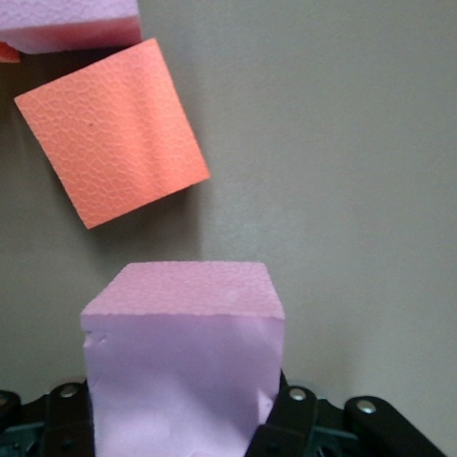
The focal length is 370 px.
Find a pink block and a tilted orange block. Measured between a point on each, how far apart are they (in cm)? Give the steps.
Pink block: at (183, 382), depth ≈ 11.0 cm
Tilted orange block: at (110, 129), depth ≈ 14.8 cm
Difference across the image ≈ 9.2 cm
Depth difference = 14.8 − 11.0 = 3.8 cm
Total distance = √(difference across the image² + depth difference²) = √(9.2² + 3.8²) = 10.0 cm
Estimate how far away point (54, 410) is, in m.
0.10
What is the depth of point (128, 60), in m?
0.14
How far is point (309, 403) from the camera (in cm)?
11.0
